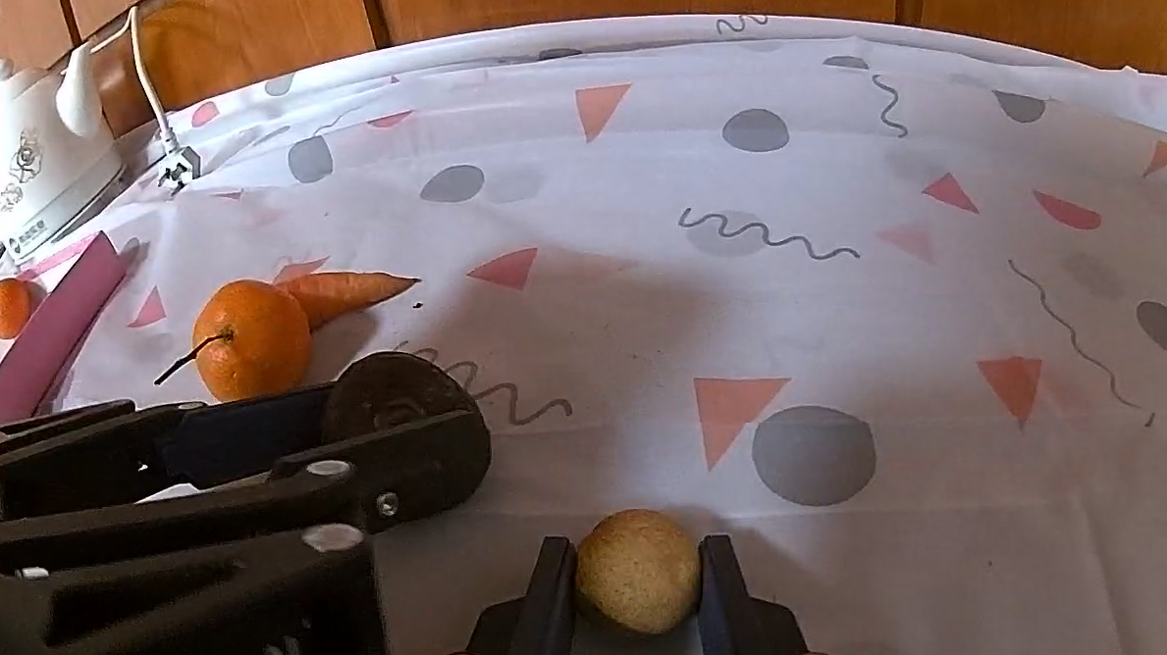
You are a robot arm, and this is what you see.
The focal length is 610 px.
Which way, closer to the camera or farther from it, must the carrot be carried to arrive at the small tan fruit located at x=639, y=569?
Closer.
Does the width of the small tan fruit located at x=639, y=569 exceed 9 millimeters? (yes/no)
Yes.
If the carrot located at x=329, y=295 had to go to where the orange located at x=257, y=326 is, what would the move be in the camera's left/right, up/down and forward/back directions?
Left 4 millimeters, down 15 millimeters and back 39 millimeters.
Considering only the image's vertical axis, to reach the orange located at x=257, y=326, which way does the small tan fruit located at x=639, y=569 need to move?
Up.
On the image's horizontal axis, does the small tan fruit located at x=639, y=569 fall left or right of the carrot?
Right.
